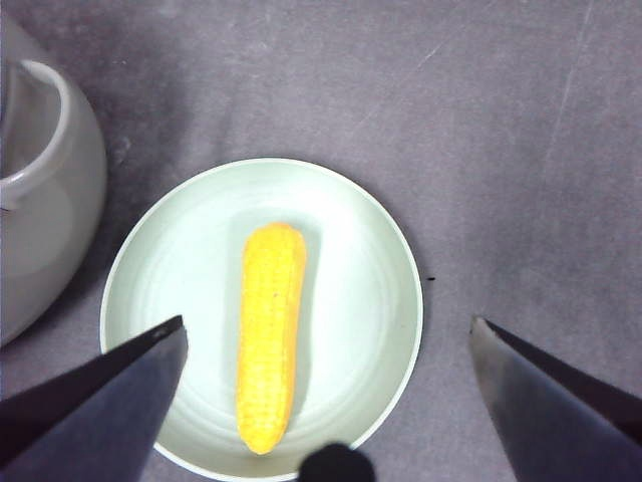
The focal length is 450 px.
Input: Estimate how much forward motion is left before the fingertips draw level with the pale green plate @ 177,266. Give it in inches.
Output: 6.6 inches.
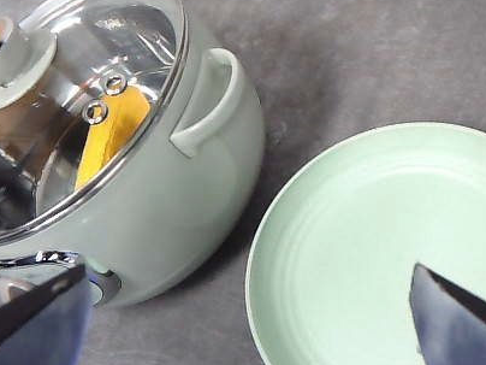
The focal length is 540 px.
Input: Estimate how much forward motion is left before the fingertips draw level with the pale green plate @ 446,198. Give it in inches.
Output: 8.2 inches.
